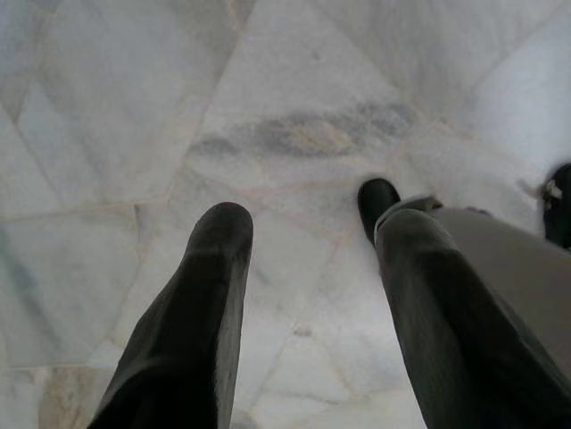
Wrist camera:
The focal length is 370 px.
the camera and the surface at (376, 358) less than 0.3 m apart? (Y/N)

N

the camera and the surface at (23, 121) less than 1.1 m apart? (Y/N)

Y

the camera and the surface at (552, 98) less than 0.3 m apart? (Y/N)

N

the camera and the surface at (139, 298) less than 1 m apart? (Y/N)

Y

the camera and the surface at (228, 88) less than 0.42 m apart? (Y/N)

N

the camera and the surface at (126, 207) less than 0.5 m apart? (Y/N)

N

